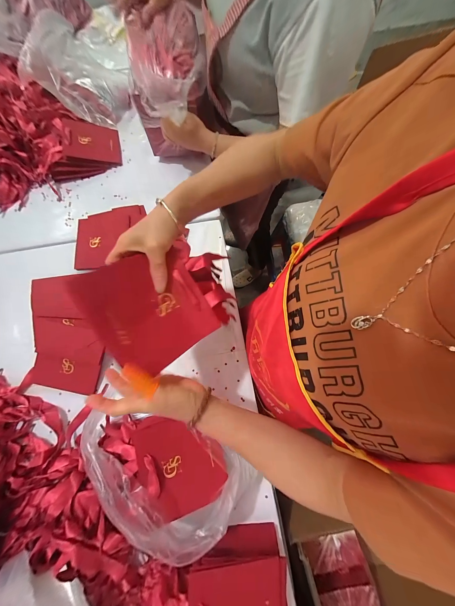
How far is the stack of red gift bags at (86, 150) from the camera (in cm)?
57.2
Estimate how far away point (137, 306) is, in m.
0.260
